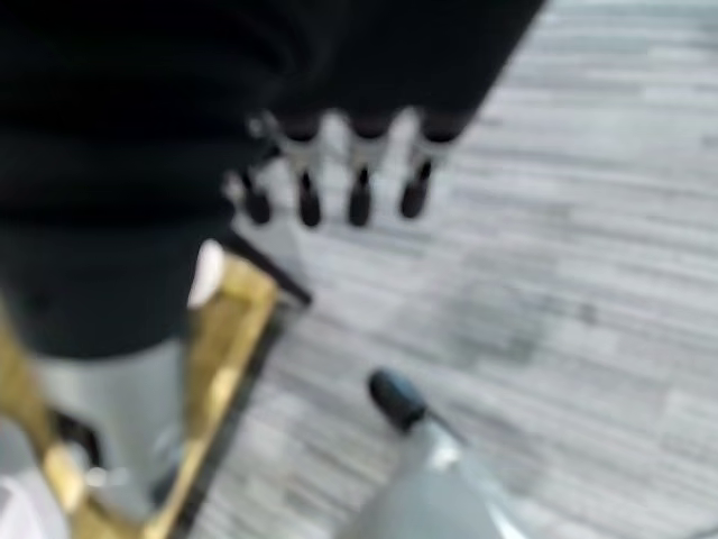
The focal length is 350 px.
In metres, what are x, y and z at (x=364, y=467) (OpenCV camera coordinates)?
(0.039, 0.320, 0.629)

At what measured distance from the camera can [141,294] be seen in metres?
0.09

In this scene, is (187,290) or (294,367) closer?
(187,290)

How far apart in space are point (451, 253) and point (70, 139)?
0.71 metres

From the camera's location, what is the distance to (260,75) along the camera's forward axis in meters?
0.07

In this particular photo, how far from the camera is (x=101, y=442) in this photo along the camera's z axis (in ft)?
0.38

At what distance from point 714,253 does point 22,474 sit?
1017mm

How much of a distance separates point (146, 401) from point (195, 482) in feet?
2.49

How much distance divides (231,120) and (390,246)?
0.72m

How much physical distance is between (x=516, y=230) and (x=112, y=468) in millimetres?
725

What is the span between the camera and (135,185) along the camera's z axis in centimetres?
6.7

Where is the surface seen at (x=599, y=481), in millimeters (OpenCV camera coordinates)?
(374, 283, 515)

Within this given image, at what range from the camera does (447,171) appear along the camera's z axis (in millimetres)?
791

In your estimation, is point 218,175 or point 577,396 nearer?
point 218,175

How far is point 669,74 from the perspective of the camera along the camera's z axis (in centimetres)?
70.3

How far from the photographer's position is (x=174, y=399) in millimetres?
121

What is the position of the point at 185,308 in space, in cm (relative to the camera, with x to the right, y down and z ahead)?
(-4.3, 0.6, 9.9)

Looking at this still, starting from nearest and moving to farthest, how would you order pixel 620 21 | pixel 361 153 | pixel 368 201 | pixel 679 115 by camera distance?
pixel 361 153, pixel 368 201, pixel 679 115, pixel 620 21

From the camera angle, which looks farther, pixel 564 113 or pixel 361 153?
pixel 564 113

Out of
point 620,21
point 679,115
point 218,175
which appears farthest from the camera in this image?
point 620,21

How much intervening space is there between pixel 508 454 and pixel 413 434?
195mm

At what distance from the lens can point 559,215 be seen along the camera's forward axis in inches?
26.58

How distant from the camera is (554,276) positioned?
2.095 ft
